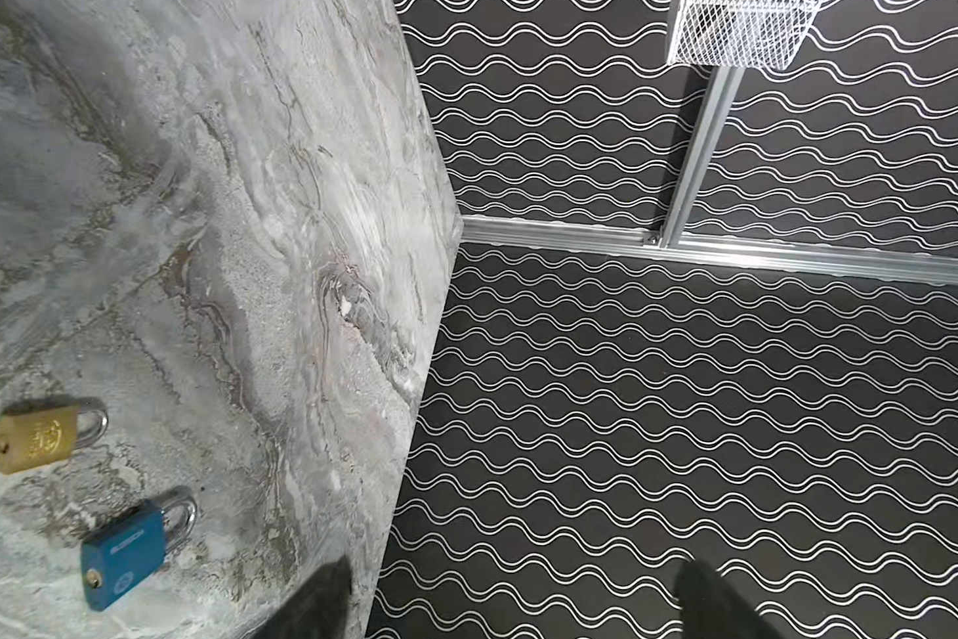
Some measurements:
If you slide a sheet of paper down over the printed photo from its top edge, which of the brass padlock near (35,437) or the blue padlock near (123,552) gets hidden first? the brass padlock
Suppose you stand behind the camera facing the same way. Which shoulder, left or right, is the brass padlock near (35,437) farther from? right
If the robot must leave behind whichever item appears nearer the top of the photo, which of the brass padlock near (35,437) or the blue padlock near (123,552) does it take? the blue padlock
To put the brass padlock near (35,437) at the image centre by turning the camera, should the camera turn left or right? left
